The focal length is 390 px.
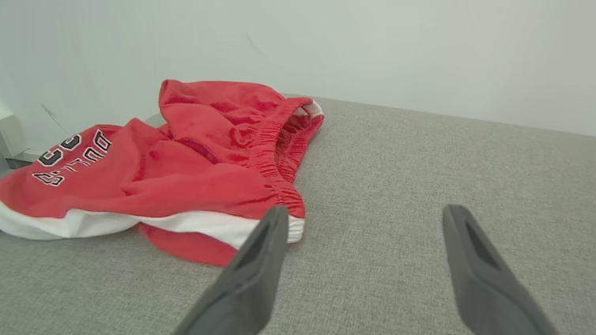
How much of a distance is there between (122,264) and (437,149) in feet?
0.884

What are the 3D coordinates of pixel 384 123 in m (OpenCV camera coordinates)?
(0.094, -0.048, 0.414)

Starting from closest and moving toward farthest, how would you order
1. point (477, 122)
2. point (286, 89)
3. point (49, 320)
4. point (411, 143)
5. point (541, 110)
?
point (49, 320), point (411, 143), point (477, 122), point (541, 110), point (286, 89)

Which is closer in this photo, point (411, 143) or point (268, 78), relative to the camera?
point (411, 143)

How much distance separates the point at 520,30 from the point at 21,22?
0.865 metres

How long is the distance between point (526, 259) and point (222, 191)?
0.625ft

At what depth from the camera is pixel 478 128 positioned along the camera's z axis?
1.315ft

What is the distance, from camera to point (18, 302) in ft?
0.785

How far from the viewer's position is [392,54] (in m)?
0.601

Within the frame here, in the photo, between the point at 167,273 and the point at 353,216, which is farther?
the point at 353,216

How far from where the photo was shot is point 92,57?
2.579 feet

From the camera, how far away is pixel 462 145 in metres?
0.360

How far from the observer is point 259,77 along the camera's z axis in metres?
0.691

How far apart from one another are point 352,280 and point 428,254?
0.053 m

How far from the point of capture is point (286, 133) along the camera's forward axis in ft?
1.212

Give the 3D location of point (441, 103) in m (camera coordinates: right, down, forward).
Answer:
(0.231, -0.105, 0.606)

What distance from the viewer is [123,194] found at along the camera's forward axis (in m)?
0.261

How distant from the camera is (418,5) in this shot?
560mm

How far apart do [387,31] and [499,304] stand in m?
0.579

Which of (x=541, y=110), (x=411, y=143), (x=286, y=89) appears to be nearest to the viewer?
(x=411, y=143)

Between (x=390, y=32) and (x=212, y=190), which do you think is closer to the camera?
(x=212, y=190)

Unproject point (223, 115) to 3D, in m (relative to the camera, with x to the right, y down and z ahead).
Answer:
(-0.057, -0.040, 0.325)

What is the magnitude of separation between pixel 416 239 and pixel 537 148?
202 mm
